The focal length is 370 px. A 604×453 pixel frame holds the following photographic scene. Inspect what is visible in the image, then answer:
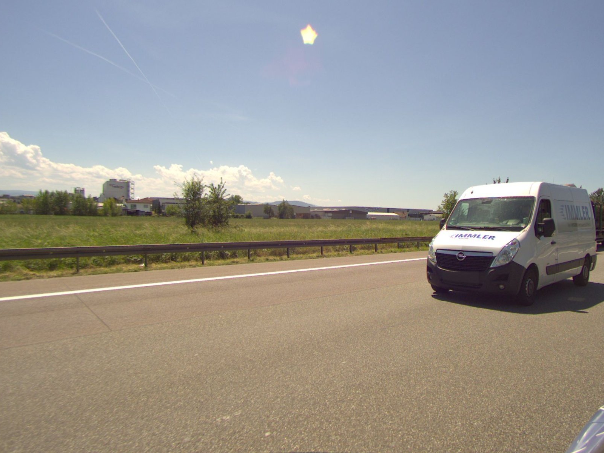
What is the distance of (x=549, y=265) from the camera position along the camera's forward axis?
7.38m

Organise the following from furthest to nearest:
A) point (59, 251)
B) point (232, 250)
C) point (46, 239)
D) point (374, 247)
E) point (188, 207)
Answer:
point (374, 247) > point (188, 207) > point (232, 250) > point (46, 239) > point (59, 251)

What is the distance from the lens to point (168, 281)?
393 inches

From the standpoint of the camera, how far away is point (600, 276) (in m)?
10.5

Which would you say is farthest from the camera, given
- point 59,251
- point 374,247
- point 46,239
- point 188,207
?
point 374,247

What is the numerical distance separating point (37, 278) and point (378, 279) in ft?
29.5

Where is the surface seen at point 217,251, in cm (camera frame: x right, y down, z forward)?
(-366, 102, 1631)

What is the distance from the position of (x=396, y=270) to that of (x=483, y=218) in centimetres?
367

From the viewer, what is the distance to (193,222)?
67.0 feet

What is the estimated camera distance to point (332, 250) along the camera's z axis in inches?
800

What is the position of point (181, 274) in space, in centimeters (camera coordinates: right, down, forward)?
(-351, 133, 1100)

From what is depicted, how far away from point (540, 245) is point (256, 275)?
6.95 m

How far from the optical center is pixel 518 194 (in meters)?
7.85

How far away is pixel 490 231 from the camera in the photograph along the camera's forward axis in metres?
7.46

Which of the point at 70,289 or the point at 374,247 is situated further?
the point at 374,247

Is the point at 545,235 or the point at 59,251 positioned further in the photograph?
the point at 59,251

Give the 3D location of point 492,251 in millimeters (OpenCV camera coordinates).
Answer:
(3636, 462, 7061)

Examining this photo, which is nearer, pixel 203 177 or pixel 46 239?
pixel 46 239

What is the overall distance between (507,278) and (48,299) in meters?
8.74

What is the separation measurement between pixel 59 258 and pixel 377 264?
1095cm

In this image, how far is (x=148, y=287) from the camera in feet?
28.6

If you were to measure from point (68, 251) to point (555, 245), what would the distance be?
41.2 feet

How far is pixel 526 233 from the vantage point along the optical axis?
7.04m
